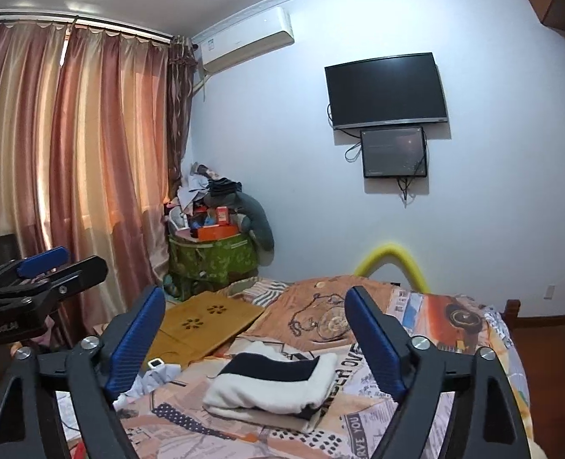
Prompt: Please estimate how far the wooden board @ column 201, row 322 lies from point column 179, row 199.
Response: Somewhere around 53.3 in.

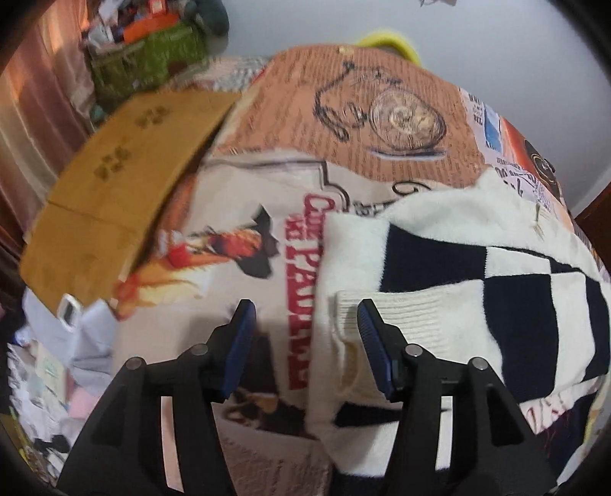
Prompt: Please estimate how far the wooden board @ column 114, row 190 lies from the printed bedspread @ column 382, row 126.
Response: Somewhere around 16.8 in.

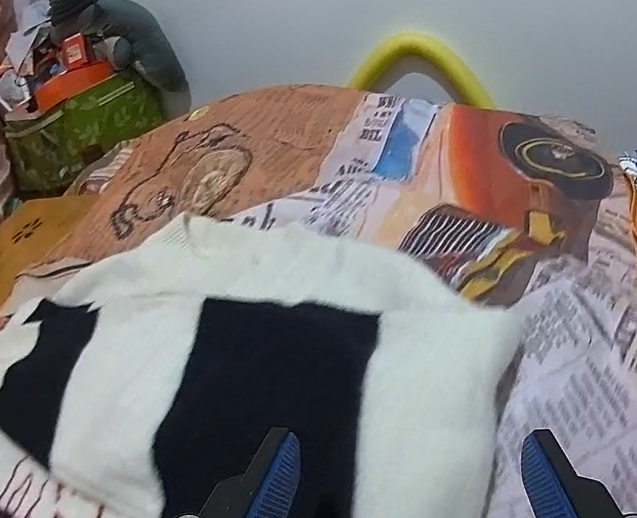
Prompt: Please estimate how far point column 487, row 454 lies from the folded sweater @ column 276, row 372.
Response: Somewhere around 3.9 in.

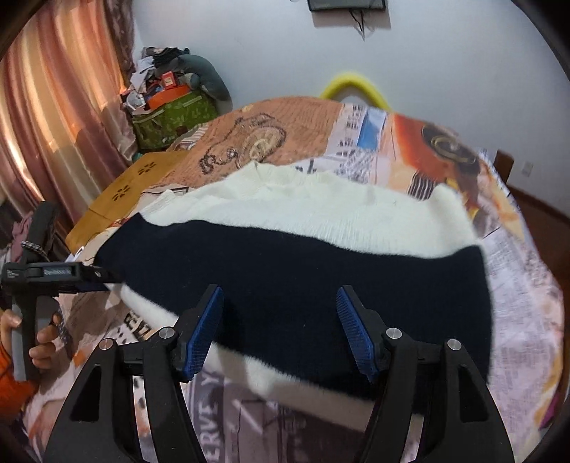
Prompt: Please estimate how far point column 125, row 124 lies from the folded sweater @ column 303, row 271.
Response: Somewhere around 75.5 in.

